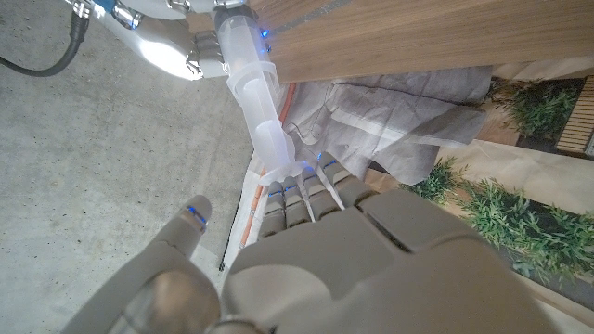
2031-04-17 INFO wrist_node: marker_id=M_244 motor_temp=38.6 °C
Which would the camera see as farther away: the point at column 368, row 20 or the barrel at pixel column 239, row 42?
The point at column 368, row 20
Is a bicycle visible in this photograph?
No, there is no bicycle visible.
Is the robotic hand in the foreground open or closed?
Open, with the thumb spread apart.
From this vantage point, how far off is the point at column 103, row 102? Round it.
65 cm
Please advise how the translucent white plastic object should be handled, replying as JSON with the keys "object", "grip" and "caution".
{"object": "translucent white plastic object", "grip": "hold it gently around its long body", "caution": "avoid squeezing hard or bending it"}
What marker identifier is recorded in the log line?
M_244
